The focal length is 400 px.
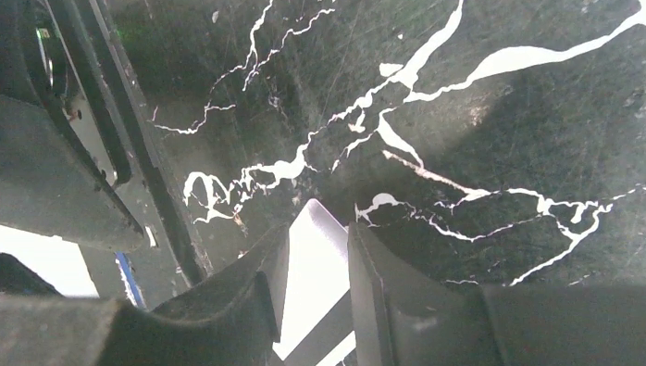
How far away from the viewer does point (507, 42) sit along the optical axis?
10.8cm

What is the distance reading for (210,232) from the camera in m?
0.209

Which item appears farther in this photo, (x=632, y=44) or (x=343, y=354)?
(x=343, y=354)

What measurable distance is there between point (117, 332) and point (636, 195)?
118mm

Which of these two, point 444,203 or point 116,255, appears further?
point 116,255

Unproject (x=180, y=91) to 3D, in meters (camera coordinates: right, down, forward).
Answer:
(-0.070, -0.045, 0.194)

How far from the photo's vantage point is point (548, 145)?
109 mm

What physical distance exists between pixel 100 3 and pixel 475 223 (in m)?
0.221

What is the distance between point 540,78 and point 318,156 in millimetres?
79

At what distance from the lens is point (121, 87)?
0.738 ft

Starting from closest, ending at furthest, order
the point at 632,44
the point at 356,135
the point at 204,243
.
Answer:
1. the point at 632,44
2. the point at 356,135
3. the point at 204,243

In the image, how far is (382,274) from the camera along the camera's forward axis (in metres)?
0.092

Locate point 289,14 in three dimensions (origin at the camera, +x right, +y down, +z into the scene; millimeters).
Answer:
(-12, -62, 147)

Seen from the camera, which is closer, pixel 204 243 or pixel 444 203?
pixel 444 203

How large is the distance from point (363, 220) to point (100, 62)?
0.185 metres

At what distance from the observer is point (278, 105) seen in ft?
0.528

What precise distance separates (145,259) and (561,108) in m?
0.248

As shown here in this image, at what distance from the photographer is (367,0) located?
0.420 ft

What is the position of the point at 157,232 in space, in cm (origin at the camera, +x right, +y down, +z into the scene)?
(-10.2, 3.0, 24.7)

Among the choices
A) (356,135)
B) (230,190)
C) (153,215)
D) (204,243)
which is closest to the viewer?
(356,135)

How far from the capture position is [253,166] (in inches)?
7.00

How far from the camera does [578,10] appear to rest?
0.097m

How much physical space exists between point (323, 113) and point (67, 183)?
114 mm
